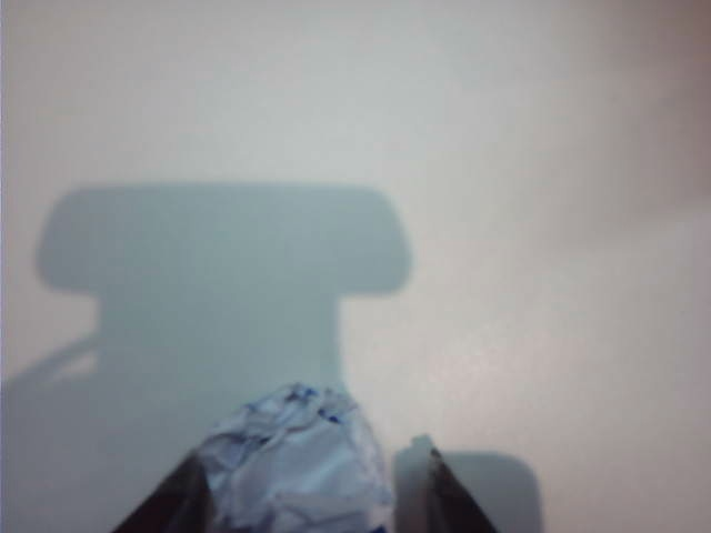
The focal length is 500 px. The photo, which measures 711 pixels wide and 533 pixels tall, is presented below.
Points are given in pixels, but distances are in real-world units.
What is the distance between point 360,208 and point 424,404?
1.83 inches

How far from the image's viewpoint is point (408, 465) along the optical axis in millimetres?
110

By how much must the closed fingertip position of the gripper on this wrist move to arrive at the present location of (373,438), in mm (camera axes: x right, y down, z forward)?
(11, -2, 12)

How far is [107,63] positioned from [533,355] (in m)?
0.121

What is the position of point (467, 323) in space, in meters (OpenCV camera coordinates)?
(0.023, 0.012, 0.113)

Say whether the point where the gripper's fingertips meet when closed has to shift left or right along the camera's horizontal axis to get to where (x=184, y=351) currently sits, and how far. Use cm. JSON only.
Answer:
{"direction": "left", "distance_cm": 3.1}

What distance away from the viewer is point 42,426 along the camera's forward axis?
113mm

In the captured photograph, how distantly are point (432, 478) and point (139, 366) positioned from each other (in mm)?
69

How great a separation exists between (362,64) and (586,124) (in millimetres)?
54

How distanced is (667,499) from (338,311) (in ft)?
0.266

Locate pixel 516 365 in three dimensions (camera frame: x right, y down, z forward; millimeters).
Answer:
(33, 22, 111)

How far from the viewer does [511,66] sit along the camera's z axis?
0.118m

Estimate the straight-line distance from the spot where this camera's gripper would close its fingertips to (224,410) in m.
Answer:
0.028

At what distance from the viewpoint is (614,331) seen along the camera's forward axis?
112 mm

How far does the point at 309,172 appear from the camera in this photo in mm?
117

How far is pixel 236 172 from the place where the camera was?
11.8cm

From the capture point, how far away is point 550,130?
117mm

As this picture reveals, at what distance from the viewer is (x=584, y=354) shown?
4.38 inches

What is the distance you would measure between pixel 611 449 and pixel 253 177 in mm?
100

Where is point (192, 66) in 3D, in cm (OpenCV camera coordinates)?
(-4.1, -4.8, 12.1)

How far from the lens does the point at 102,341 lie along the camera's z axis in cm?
11.5
